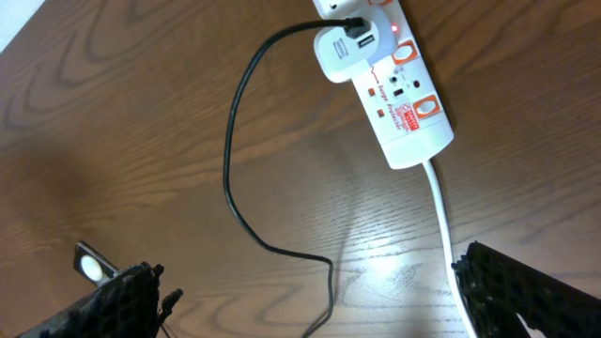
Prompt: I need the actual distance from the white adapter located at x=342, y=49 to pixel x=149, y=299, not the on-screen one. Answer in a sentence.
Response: The Euclidean distance from the white adapter located at x=342, y=49 to pixel x=149, y=299 measures 236 mm.

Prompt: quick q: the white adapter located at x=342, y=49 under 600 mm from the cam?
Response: Yes.

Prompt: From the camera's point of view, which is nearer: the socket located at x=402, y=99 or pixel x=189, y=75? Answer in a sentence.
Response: In this photo, of the socket located at x=402, y=99 and pixel x=189, y=75, the one closer to the camera is the socket located at x=402, y=99.

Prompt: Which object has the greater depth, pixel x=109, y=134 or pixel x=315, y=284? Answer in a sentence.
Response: Seen from the camera, of pixel x=109, y=134 and pixel x=315, y=284 the further one is pixel x=109, y=134.

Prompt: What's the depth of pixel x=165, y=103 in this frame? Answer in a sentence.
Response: In this image, the depth of pixel x=165, y=103 is roughly 425 mm.

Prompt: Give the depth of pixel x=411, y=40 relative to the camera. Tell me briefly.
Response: Along the camera's viewing axis, pixel x=411, y=40 is 276 mm out.

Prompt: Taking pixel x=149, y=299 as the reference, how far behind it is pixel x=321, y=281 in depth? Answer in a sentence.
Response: Measured from the camera, pixel x=321, y=281 sits behind pixel x=149, y=299 by 309 mm.

